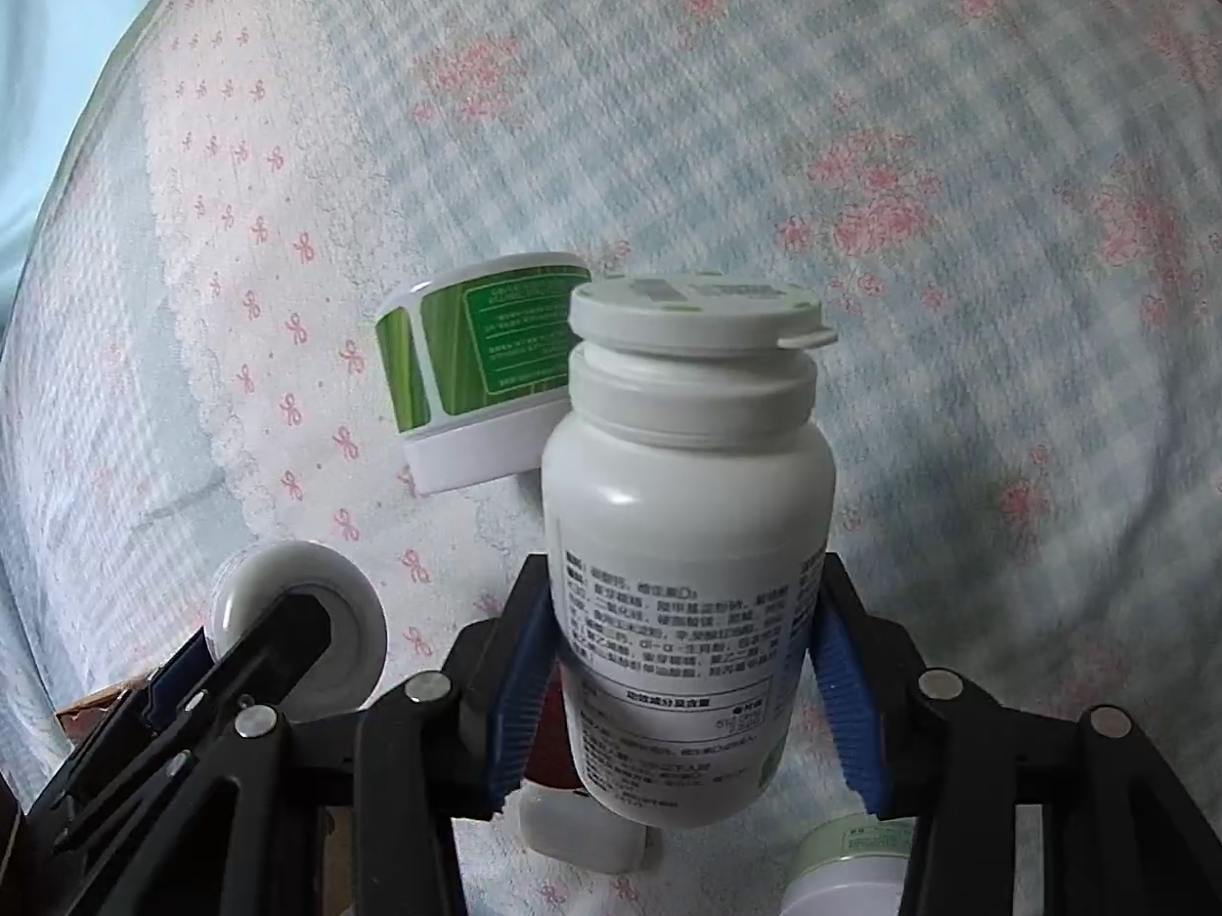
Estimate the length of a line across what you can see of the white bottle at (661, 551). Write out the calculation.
Real span ≈ 4.2 cm
Edges: (548, 551), (822, 551)
Span in the image = 822 - 548 = 274 px
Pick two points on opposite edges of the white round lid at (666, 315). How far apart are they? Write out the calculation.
Real span ≈ 3.5 cm
Edges: (570, 315), (821, 315)
Span in the image = 821 - 570 = 251 px
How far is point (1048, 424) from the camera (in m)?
0.162
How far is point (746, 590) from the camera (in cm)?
8.2
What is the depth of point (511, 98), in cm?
20.0
